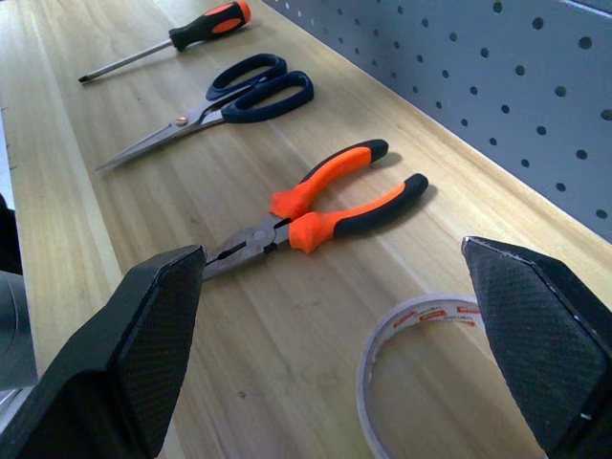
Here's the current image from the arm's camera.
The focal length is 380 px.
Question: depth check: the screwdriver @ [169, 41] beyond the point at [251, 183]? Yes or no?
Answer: Yes.

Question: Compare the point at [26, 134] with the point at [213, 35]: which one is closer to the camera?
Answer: The point at [26, 134] is closer.

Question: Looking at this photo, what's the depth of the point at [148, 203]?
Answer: Estimated at 26.0 centimeters.

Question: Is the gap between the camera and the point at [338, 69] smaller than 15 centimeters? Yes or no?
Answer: No.

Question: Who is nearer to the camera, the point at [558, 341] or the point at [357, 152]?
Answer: The point at [558, 341] is in front.

